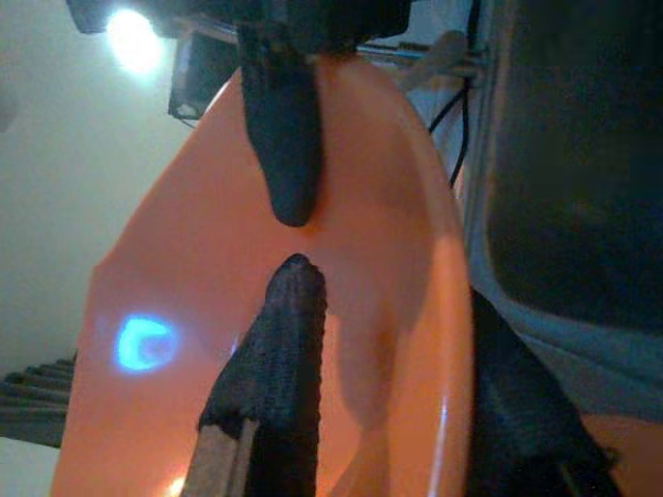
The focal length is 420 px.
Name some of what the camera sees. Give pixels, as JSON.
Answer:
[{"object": "bowl", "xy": [188, 260]}]

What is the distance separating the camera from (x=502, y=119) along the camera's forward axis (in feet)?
1.288

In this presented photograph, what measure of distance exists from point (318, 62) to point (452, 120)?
382mm

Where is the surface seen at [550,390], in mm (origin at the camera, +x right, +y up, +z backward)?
(32, -21, -62)

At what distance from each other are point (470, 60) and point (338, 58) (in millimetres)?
352

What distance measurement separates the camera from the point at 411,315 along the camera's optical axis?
0.243 ft

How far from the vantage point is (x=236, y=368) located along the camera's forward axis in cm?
7.0

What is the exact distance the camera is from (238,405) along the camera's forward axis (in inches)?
2.51

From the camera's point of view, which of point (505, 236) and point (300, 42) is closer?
point (300, 42)

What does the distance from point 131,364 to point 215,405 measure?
0.172 m

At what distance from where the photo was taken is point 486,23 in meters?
0.402

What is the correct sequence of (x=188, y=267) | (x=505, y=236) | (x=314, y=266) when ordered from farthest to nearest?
(x=505, y=236) → (x=188, y=267) → (x=314, y=266)

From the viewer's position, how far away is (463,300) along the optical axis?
6.3 centimetres

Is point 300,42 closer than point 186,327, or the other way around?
point 300,42

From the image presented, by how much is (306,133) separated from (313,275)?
5.8 centimetres

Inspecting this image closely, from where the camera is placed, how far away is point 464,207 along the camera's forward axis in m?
0.398

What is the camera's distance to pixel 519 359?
6.5cm

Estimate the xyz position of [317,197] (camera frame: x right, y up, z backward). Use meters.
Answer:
(-0.006, 0.018, -0.139)
